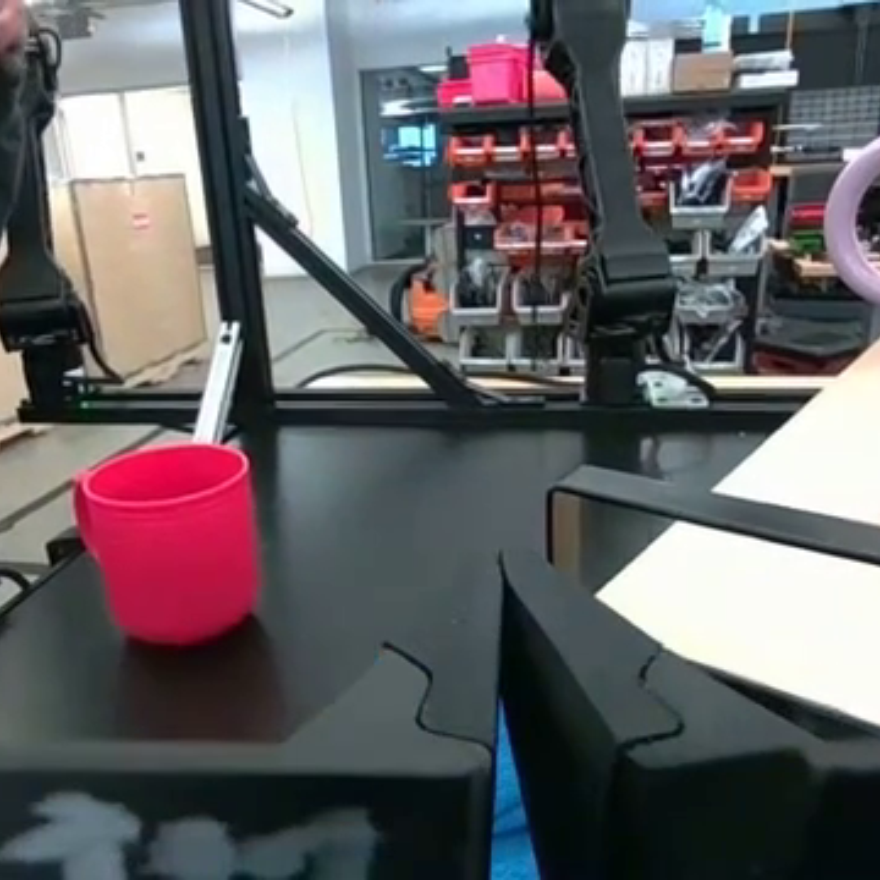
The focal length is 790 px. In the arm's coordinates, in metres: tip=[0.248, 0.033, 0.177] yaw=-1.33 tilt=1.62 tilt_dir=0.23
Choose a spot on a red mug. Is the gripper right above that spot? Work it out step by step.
Red mug: at (169, 543)
Going straight down, the gripper lands at: (497, 818)
Error right in the picture: about -0.141 m
Error up in the picture: about 0.266 m
Picture right, in the arm's axes = (cos(yaw), sin(yaw)) = (cos(-1.33), sin(-1.33)) = (0.238, -0.971)
Picture up, in the arm's axes = (-sin(yaw), cos(yaw)) = (0.971, 0.238)
Move = error right * picture right + error up * picture up = -0.141 * (0.238, -0.971) + 0.266 * (0.971, 0.238) = (0.225, 0.200) m
Goal = tip + move = (0.248, 0.033) + (0.225, 0.200) = (0.473, 0.233) m
Distance to move = sqrt(0.225^2 + 0.200^2) = 0.301 m
Lined up (within 0.02 m)? 0.301 >= 0.02, so no
